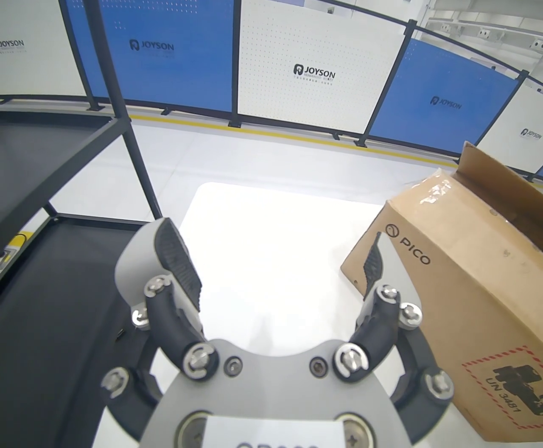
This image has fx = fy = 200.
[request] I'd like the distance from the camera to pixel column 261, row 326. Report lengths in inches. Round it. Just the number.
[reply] 11
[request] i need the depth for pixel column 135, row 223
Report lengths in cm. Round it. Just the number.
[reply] 64
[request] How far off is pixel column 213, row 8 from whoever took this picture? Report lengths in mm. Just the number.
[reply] 1503
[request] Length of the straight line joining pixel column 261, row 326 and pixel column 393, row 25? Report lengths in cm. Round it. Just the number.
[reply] 251
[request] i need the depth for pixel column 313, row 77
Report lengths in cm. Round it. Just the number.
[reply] 190
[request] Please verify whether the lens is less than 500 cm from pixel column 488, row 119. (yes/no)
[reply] yes
